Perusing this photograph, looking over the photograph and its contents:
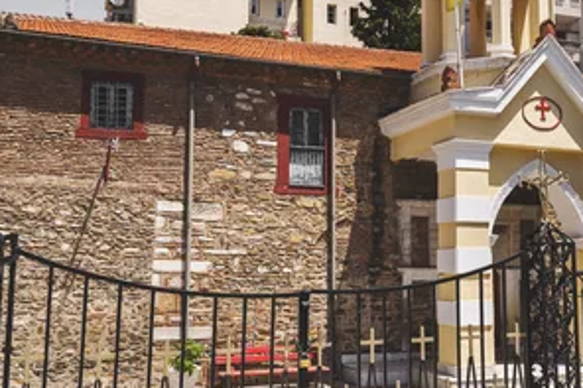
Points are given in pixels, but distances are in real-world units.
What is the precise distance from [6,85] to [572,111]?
1013 cm

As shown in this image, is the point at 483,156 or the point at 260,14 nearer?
the point at 483,156

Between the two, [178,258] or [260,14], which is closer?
[178,258]

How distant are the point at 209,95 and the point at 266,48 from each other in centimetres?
226

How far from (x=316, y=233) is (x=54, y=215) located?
15.7 feet

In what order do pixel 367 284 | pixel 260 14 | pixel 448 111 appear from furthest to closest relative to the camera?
pixel 260 14 → pixel 367 284 → pixel 448 111

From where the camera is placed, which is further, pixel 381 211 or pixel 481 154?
pixel 381 211

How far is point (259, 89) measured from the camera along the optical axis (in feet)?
51.1

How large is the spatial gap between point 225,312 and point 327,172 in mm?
3349

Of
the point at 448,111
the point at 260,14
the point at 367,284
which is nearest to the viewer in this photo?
the point at 448,111

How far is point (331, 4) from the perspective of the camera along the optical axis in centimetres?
4262

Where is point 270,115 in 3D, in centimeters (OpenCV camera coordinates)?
(-39, -156, 1562)

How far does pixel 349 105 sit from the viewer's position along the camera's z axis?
630 inches

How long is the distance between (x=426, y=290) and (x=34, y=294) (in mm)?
7323

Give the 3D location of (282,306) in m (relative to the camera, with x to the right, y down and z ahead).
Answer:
(-0.15, 2.13, 15.23)

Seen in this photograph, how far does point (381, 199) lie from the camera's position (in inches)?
627

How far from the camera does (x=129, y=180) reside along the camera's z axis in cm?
1476

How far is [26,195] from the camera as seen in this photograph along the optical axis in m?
14.2

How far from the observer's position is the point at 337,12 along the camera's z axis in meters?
42.6

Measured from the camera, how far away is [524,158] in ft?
46.1

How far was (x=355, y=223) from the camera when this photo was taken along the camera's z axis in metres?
15.8

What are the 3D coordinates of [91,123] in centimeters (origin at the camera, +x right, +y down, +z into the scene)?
(-355, -129, 1465)

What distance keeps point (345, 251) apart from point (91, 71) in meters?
5.85
